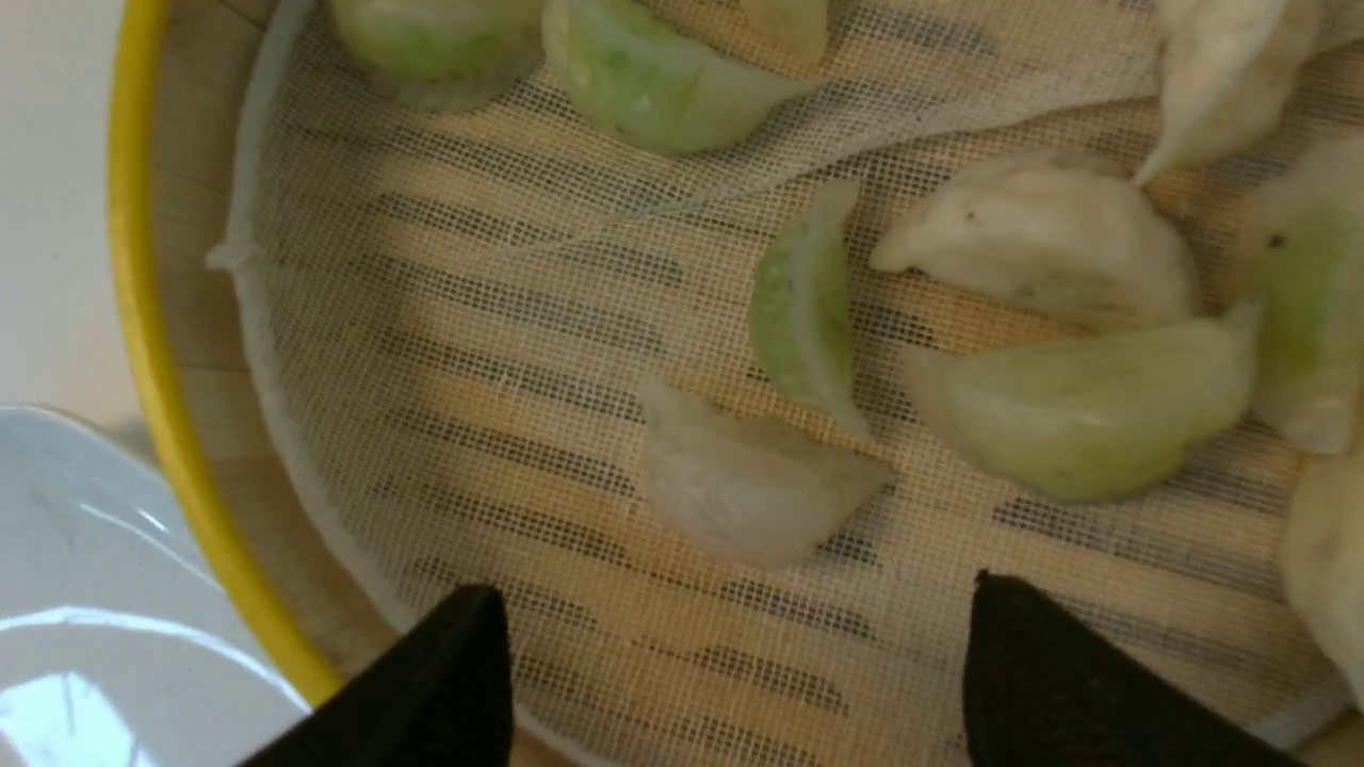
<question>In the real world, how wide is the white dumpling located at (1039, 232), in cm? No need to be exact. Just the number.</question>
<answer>3</answer>
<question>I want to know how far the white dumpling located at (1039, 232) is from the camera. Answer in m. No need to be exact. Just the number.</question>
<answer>0.17</answer>
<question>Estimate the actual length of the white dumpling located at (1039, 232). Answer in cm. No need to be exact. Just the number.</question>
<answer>5</answer>
